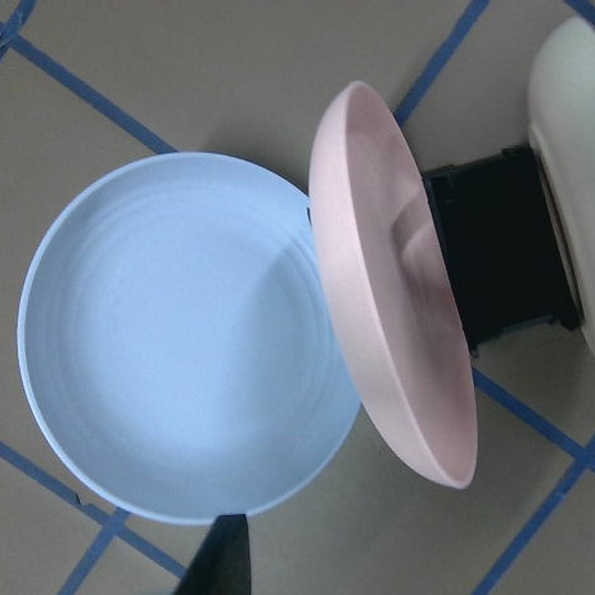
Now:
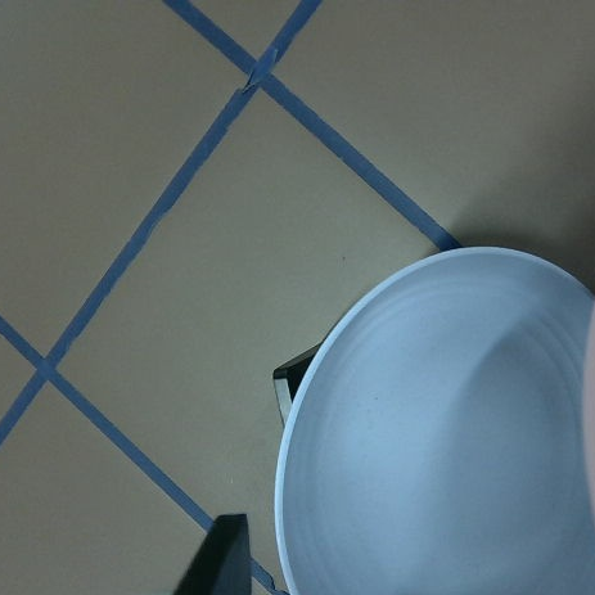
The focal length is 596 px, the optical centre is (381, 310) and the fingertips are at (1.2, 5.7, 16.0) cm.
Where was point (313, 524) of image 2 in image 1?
[68, 383]
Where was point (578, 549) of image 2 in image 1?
[322, 407]
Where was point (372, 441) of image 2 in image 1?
[120, 316]
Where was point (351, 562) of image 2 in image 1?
[110, 411]
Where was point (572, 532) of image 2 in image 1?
[317, 394]
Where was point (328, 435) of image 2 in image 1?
[80, 309]
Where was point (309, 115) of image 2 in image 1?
[57, 68]
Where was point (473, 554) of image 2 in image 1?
[228, 408]
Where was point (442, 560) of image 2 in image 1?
[197, 416]
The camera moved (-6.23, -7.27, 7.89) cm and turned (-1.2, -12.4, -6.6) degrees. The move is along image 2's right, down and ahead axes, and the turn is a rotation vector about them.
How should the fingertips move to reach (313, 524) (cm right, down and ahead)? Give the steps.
Match in image 1: (68, 383)
Lens distortion: small
With the camera's turn undone = (68, 383) rotated by (1.2, 12.4, 6.6) degrees = (213, 339)
Shift in y = 339 − 524 = -185 px
Pixels from centre = 339 − 310 = 29 px
Depth = (focal length × move down − pixels from centre × move ahead) ÷ shift = (596 × (-7.27) − 29 × 7.89) ÷ (-185) = (-4332.92 − 228.81) ÷ (-185) = -4561.73 ÷ (-185) = 24.7 cm
Right of the camera = (x − centre x) × depth ÷ focal length = (313 − 381) × 24.7 ÷ 596 = -2.8 cm
Down from the camera = (y − centre y) × depth ÷ focal length = (524 − 310) × 24.7 ÷ 596 = 8.9 cm
From the fingertips = (right, down, depth) − fingertips = (-2.8, 8.9, 24.7) − (1.2, 5.7, 16.0) = (-4.0, 3.2, 8.7) cm
Would the fingertips close on that exact spot? no
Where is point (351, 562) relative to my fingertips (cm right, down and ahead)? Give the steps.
Match in image 1: (110, 411)
Lens distortion: small
With the camera's turn undone = (110, 411) rotated by (1.2, 12.4, 6.6) degrees = (246, 369)
Shift in y = 369 − 562 = -193 px
Pixels from centre = 369 − 310 = 59 px
Depth = (focal length × move down − pixels from centre × move ahead) ÷ shift = (596 × (-7.27) − 59 × 7.89) ÷ (-193) = (-4332.92 − 465.51) ÷ (-193) = -4798.43 ÷ (-193) = 24.9 cm
Right of the camera = (x − centre x) × depth ÷ focal length = (351 − 381) × 24.9 ÷ 596 = -1.3 cm
Down from the camera = (y − centre y) × depth ÷ focal length = (562 − 310) × 24.9 ÷ 596 = 10.5 cm
From the fingertips = (right, down, depth) − fingertips = (-1.3, 10.5, 24.9) − (1.2, 5.7, 16.0) = (-2.5, 4.8, 8.9) cm
Would the fingertips close on that exact spot? no
